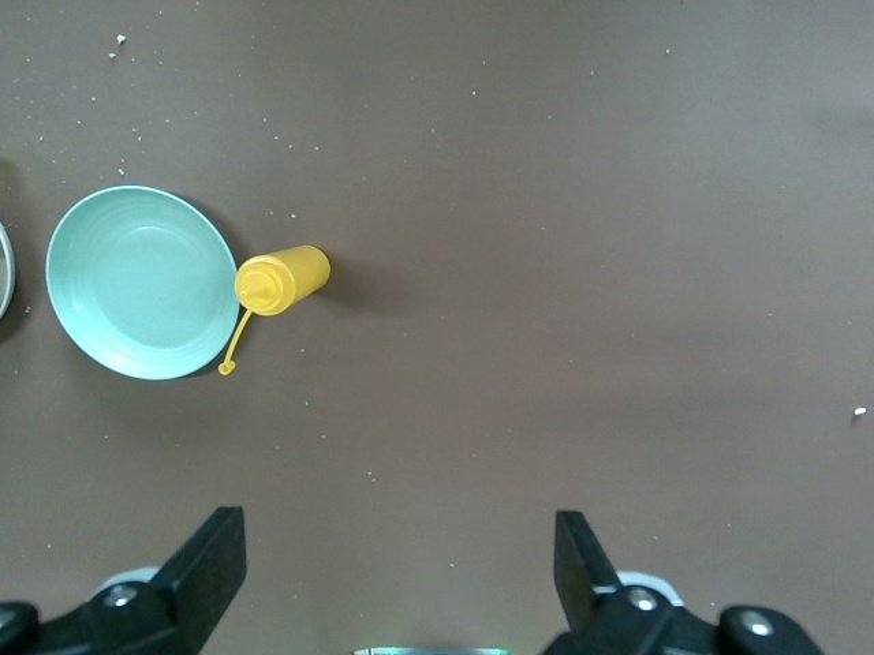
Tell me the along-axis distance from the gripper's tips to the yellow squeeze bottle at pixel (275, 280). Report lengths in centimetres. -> 24.9
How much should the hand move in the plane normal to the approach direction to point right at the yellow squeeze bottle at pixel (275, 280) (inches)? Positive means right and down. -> [-4.4, -2.7]
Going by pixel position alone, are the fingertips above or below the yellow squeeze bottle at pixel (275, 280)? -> below
